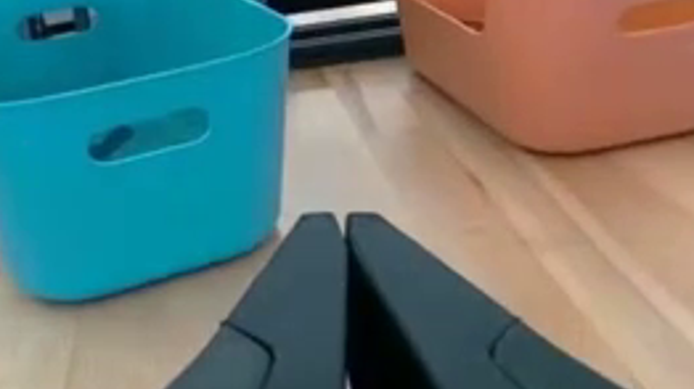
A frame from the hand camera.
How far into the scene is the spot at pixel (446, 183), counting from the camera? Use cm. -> Looks like 53.7 cm.
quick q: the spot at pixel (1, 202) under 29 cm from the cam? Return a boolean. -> False
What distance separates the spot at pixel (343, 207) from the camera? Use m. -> I'd say 0.516 m.
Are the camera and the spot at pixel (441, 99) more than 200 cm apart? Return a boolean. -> False
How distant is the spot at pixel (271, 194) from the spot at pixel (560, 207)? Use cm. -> The distance is about 16.3 cm.
